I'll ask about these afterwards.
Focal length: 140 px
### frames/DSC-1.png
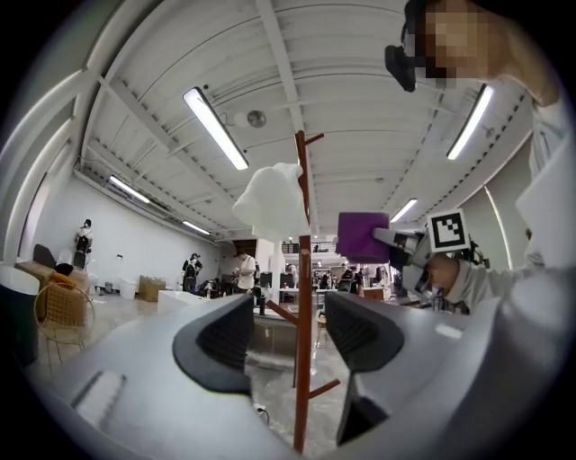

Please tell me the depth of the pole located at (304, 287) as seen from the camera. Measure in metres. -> 0.30m
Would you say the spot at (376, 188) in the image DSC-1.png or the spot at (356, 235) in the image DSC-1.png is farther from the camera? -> the spot at (376, 188) in the image DSC-1.png
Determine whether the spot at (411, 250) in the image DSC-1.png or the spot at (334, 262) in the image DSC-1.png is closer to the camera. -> the spot at (411, 250) in the image DSC-1.png
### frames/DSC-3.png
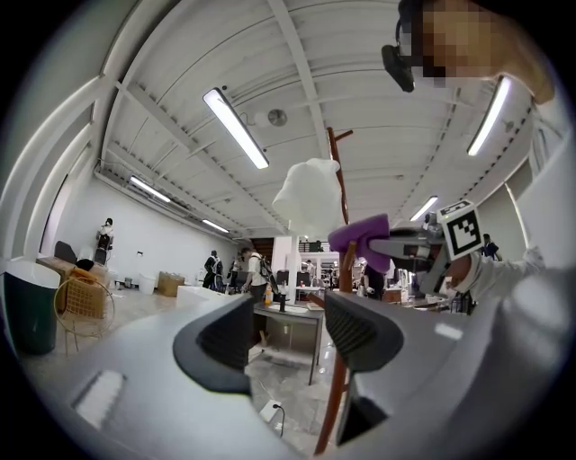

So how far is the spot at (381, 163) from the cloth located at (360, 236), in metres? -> 2.38m
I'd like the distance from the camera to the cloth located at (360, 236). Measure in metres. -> 0.24m
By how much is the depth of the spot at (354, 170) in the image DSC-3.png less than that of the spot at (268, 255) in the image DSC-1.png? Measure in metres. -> 2.71m
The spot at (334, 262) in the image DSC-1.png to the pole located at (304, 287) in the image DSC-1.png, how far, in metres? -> 4.58m
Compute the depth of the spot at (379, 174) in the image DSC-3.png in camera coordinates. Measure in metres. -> 2.09m
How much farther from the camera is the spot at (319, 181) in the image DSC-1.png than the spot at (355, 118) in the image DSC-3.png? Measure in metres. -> 1.15m
